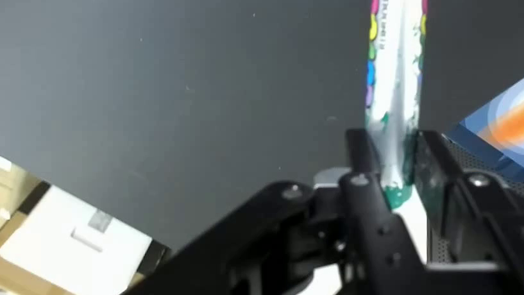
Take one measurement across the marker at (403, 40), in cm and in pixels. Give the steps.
True size ≈ 1.8 cm
Edge pixels: (369, 38), (424, 42)
Size in pixels = √((424 − 369)² + (42 − 38)²) = 55 px
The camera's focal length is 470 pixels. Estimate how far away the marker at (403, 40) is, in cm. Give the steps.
Depth = focal length × true size / size in pixels = 470 × 1.8 / 55 = 15.4 cm
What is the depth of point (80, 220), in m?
1.37
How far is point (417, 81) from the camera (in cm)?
16.0
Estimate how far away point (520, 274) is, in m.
0.09
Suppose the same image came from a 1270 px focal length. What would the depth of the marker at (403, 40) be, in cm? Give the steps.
Depth = focal length × true size / size in pixels = 1270 × 1.8 / 55 = 41.6 cm
